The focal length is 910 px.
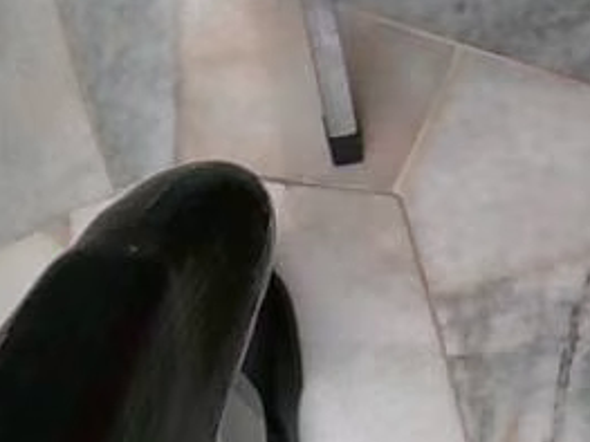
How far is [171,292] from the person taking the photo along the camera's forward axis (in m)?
0.07

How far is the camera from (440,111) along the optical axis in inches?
23.79

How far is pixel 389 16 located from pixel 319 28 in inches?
2.37

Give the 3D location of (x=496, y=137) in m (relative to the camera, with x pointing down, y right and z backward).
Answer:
(-0.056, 0.138, -0.603)

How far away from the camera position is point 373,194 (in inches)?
24.08

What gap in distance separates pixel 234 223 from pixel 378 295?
0.53 metres

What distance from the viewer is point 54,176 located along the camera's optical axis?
634mm

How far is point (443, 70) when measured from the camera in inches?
23.70

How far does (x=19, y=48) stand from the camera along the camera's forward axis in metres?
0.63

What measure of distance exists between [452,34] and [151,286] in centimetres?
55.5

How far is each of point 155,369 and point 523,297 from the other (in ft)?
1.86

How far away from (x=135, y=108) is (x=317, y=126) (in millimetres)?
123

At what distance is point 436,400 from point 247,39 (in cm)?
27.7

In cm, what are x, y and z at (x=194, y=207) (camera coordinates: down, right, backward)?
(-0.1, -0.9, -8.8)

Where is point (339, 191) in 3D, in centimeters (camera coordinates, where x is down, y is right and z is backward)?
(-2.0, 3.2, -61.3)

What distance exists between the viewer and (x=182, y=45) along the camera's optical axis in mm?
616

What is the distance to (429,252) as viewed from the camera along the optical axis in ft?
2.01

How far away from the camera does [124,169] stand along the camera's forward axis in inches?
24.75
